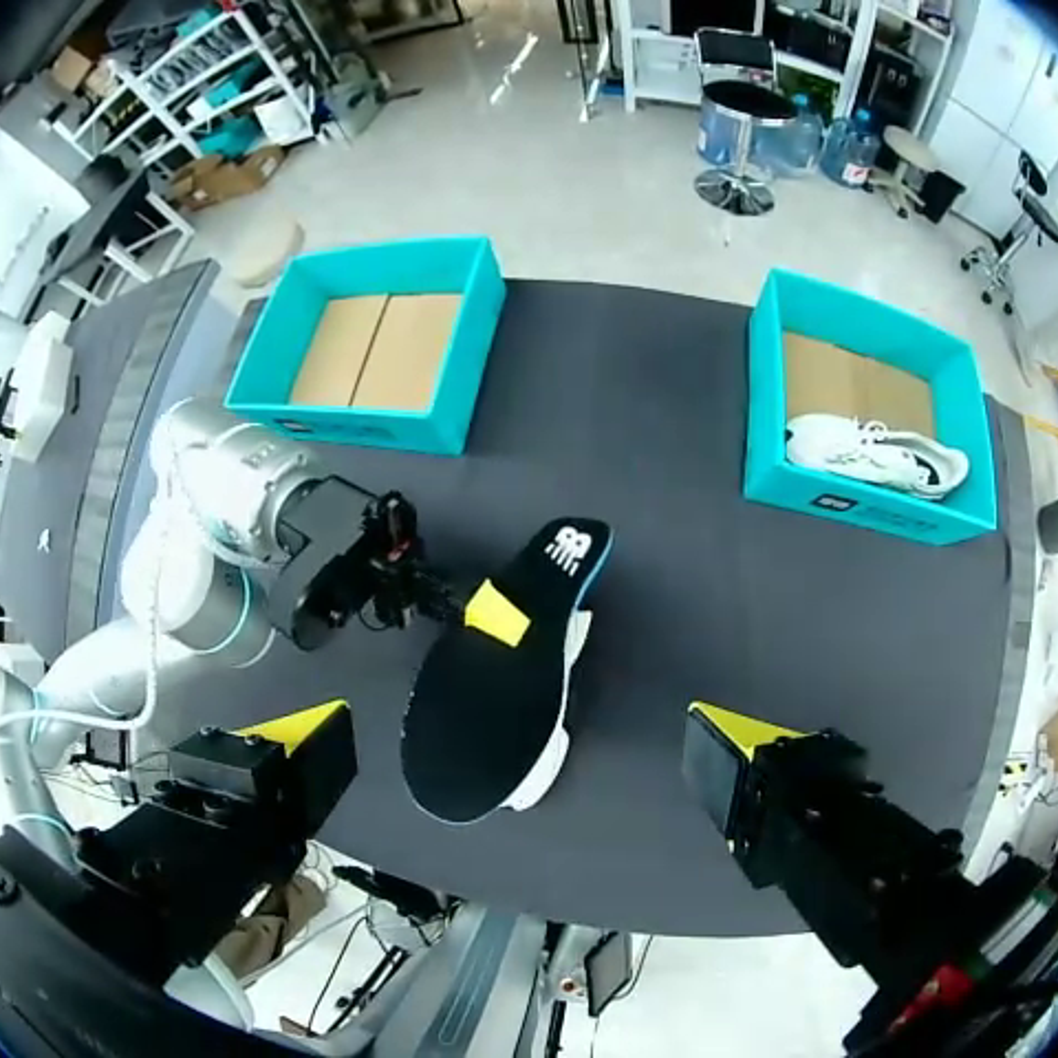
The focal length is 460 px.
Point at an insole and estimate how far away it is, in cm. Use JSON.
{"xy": [477, 739], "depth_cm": 23.8}
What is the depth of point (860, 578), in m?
0.526
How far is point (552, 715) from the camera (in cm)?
25.1
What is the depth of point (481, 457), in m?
0.644
